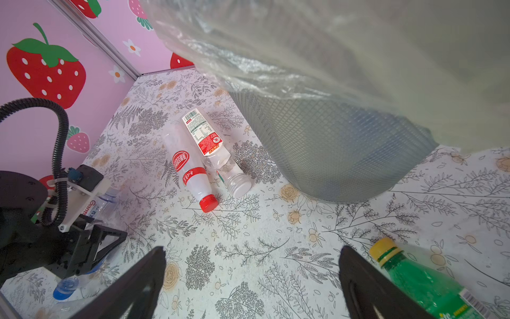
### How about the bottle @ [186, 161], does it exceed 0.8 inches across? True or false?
True.

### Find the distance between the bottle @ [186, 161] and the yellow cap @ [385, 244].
13.0 inches.

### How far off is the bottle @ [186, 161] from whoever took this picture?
13.8 inches.

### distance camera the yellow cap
8.3 inches.

